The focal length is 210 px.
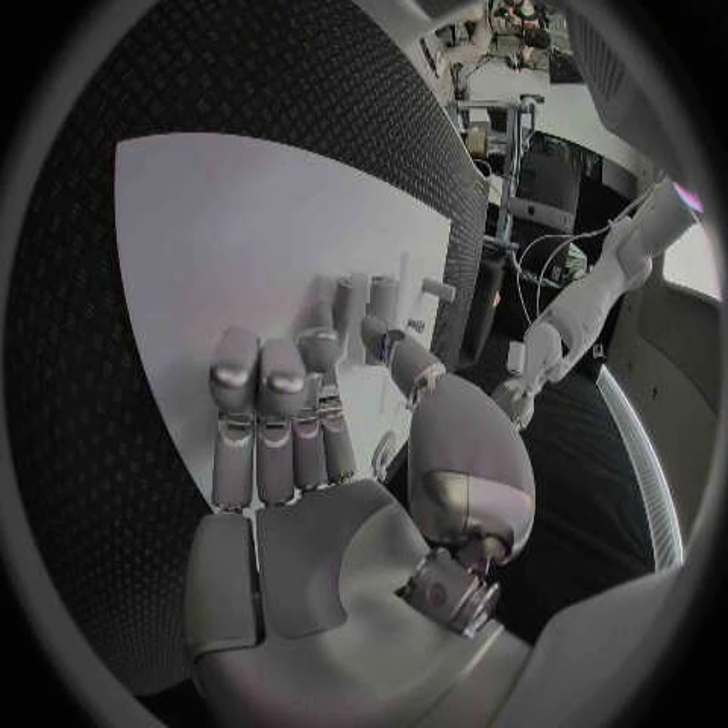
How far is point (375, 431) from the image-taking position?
284 mm

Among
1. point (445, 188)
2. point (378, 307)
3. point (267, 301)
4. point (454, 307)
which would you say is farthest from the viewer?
point (454, 307)

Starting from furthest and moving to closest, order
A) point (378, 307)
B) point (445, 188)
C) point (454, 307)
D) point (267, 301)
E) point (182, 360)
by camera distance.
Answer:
point (454, 307), point (445, 188), point (378, 307), point (267, 301), point (182, 360)

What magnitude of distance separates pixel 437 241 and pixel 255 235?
0.258 m

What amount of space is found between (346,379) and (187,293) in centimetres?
14.4

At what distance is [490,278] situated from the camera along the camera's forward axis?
1.194 meters

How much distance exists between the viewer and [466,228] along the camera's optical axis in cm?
37.8

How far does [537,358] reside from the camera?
30.6 cm

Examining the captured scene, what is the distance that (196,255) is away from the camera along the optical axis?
0.241 ft

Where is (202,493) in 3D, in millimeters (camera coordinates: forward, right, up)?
(106, -110, -74)

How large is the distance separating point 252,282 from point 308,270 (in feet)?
0.127

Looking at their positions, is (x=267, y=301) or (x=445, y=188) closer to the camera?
(x=267, y=301)

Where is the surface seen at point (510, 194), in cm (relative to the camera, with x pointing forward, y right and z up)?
(74.4, 78.6, 69.8)

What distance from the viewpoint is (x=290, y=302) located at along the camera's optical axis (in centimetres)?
12.4

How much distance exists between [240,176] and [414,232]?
18.6 centimetres

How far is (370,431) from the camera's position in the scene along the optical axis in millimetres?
273

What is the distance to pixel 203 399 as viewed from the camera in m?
0.096

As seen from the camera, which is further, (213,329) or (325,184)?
(325,184)

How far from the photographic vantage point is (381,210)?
0.158 m

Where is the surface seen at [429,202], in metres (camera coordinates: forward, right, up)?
(0.228, 0.094, 0.169)

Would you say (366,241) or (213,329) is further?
(366,241)

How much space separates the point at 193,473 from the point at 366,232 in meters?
0.190

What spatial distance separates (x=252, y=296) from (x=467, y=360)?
1537 millimetres
